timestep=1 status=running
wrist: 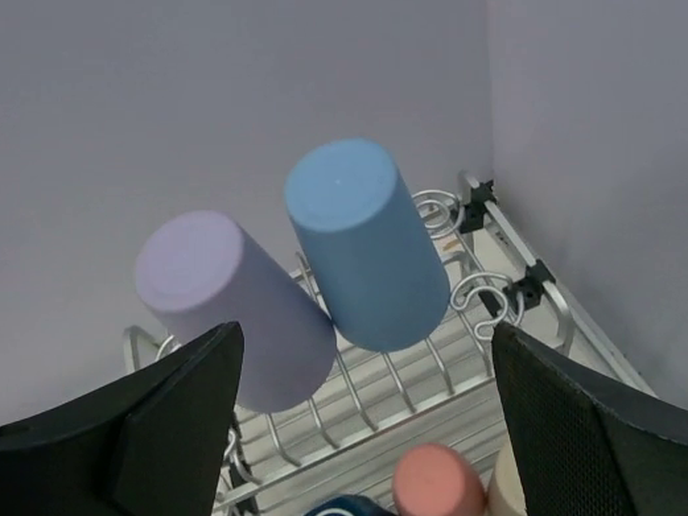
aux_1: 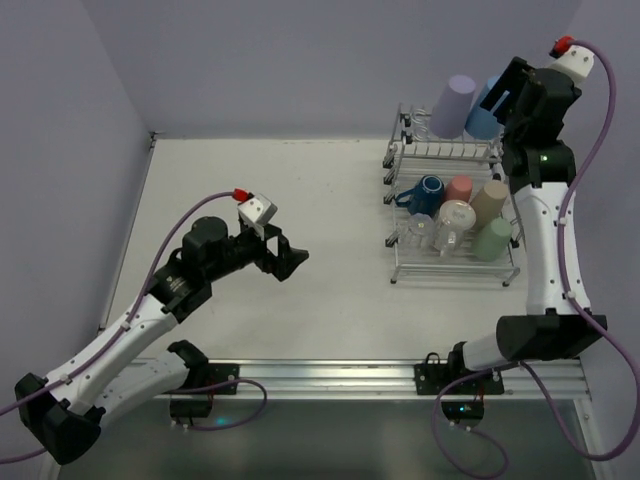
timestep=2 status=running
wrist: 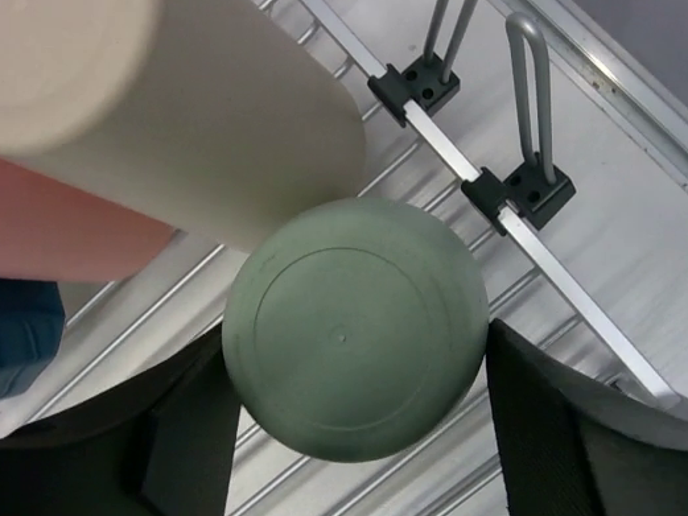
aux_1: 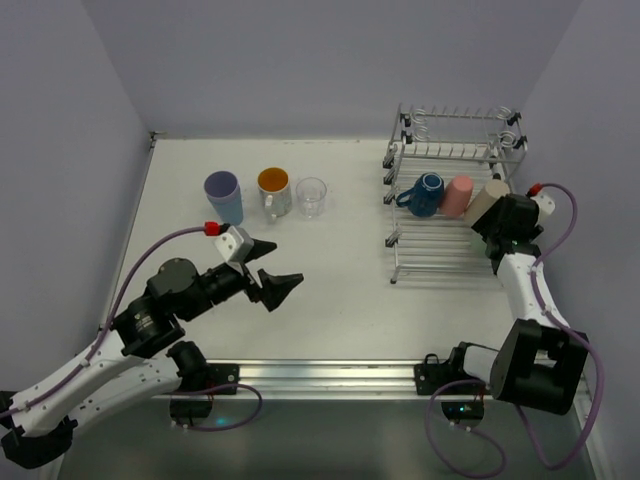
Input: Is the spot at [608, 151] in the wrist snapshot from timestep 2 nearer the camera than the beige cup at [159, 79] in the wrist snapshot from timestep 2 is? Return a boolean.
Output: false
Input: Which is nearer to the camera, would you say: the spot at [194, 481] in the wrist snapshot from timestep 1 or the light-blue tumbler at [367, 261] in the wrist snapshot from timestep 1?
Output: spot at [194, 481] in the wrist snapshot from timestep 1
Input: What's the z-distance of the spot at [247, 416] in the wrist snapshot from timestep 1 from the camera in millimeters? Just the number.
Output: 607
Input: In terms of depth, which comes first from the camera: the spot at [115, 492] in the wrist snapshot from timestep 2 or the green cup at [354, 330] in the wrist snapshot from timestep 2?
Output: spot at [115, 492] in the wrist snapshot from timestep 2
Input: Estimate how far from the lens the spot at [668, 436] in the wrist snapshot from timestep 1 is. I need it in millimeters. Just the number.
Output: 68
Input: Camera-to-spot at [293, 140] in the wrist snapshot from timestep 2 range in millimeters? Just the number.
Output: 161
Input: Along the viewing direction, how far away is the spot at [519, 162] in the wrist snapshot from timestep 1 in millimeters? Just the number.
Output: 598
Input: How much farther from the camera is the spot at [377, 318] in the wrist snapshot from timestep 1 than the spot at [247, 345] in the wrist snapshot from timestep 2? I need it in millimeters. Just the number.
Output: 196
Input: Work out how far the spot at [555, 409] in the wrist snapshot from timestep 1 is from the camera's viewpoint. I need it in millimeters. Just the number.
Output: 97
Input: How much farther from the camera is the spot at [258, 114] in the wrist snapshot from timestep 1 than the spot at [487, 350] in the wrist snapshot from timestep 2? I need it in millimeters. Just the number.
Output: 347
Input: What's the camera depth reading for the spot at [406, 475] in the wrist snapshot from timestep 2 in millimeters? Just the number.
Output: 254
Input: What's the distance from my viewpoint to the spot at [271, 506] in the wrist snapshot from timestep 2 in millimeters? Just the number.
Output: 267
